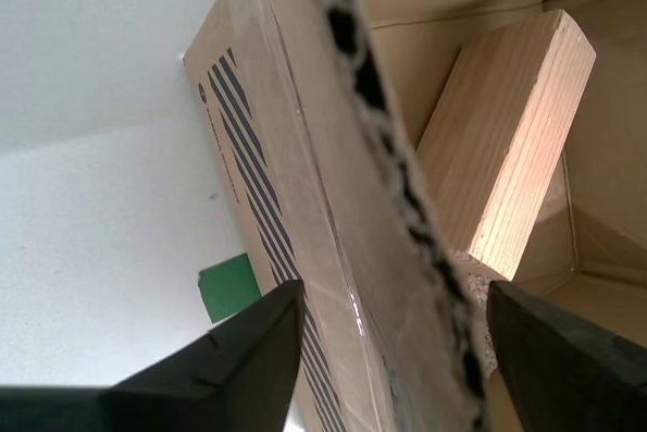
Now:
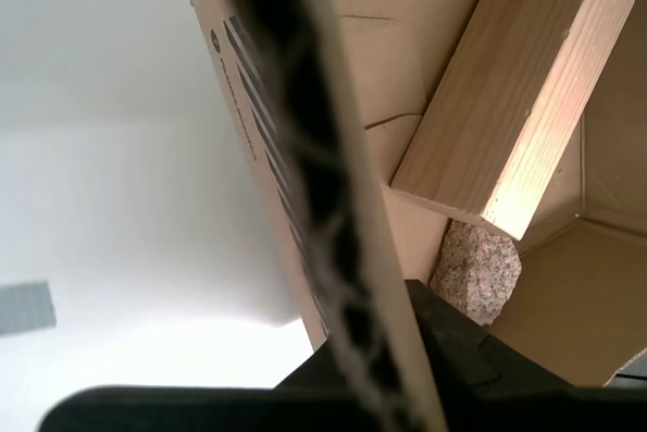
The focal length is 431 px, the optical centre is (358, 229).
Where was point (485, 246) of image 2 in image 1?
[481, 295]
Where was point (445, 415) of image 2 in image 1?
on the gripper
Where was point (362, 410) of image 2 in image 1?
on the gripper
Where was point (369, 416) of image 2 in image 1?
on the gripper
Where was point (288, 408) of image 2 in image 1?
on the gripper
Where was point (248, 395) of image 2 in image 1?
on the gripper
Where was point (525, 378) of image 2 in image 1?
on the gripper
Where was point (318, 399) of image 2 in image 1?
on the gripper
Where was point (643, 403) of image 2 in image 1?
on the gripper
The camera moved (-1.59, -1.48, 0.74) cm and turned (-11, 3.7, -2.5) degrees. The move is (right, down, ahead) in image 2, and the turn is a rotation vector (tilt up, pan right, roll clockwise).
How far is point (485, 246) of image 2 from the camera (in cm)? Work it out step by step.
Match in image 1: (481, 295)
Lens distortion: small
With the camera's turn undone = (481, 295) rotated by (11, -3.7, 2.5) degrees = (449, 216)
Parallax in x = 449 − 485 = -36 px
Pixels from centre = 449 − 358 = 91 px
Depth = (focal length × move right − pixels from centre × move ahead) / parallax = (431 × (-1.59) − 91 × 0.74) / (-36) = (-685.29 − 67.34) / (-36) = -752.63 / (-36) = 20.9 cm
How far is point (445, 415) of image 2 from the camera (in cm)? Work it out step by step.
Match in image 1: it moves with the camera, so can't triangulate
Depth by eye ≈ 6.7 cm
